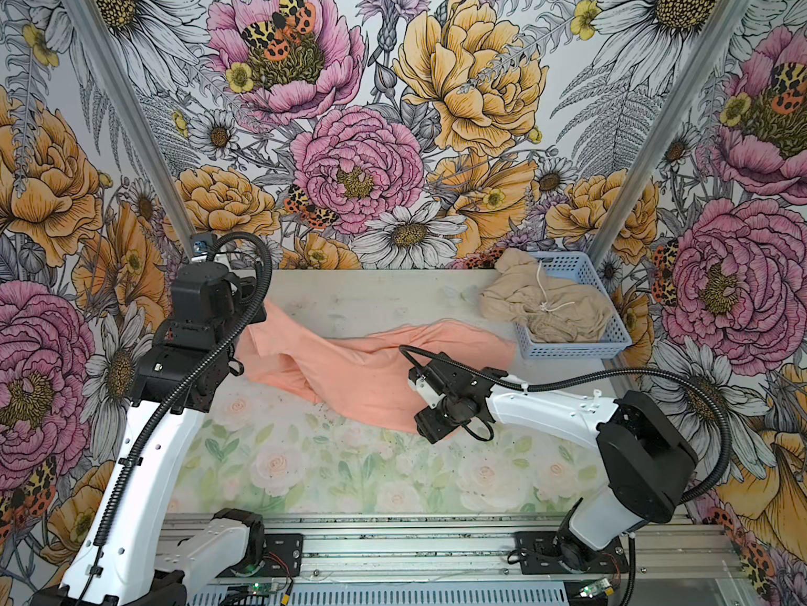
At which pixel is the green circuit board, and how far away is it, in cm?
(253, 588), 72.0 cm
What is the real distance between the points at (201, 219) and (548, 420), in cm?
102.2
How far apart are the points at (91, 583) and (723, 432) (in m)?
0.671
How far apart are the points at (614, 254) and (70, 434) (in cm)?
136.3
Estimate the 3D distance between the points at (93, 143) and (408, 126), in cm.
65.9
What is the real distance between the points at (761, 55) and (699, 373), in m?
0.599
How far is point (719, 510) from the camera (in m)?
0.798
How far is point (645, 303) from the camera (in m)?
1.012
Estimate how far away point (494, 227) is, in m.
1.151
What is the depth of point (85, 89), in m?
0.765
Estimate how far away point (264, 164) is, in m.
1.000
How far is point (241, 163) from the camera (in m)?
1.000
